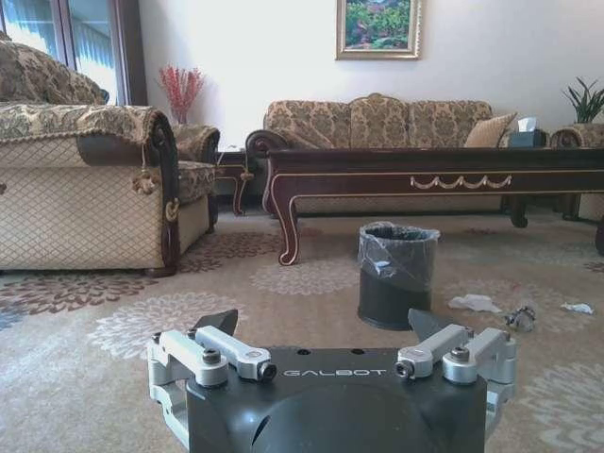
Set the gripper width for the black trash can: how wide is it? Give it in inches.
Probably around 7.6 inches.

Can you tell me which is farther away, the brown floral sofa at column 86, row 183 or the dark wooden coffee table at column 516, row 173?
The dark wooden coffee table is more distant.

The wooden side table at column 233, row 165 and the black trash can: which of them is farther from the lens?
The wooden side table, I'd say.

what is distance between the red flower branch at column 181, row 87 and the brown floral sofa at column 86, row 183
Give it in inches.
roughly 91.2 inches

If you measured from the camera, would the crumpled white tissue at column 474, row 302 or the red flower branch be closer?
the crumpled white tissue

